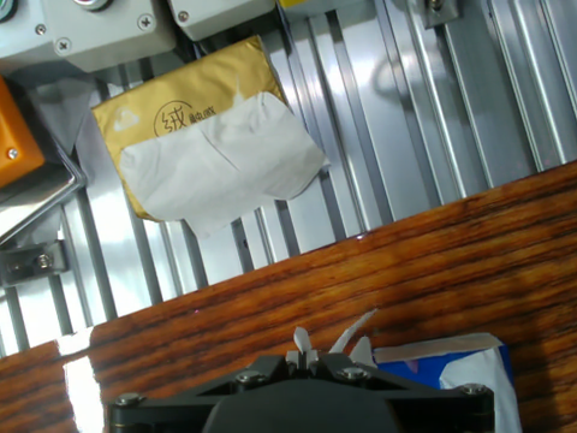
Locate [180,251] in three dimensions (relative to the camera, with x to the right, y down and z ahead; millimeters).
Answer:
(-88, 29, 449)

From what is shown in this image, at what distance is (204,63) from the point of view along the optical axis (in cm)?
39.2

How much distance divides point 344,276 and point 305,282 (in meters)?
0.031

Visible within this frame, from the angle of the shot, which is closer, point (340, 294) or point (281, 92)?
point (281, 92)

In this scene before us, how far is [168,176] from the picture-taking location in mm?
391

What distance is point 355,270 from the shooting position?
1.412 ft

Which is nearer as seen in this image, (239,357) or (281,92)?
(281,92)

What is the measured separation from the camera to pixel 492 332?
41.6 centimetres

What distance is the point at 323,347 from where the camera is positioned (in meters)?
0.431

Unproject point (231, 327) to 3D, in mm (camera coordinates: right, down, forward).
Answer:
(-46, 90, 441)

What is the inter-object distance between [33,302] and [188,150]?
198mm

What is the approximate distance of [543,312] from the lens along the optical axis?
0.412m

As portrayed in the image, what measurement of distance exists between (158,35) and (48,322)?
0.252 m

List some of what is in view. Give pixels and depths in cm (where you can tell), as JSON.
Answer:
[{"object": "yellow pack", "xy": [194, 120], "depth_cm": 38.7}, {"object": "napkin", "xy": [337, 347]}]

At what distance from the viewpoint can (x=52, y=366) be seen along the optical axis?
45.9 centimetres

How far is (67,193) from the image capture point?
0.452 metres

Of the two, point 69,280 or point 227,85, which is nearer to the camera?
point 227,85

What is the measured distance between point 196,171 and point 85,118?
0.443 ft
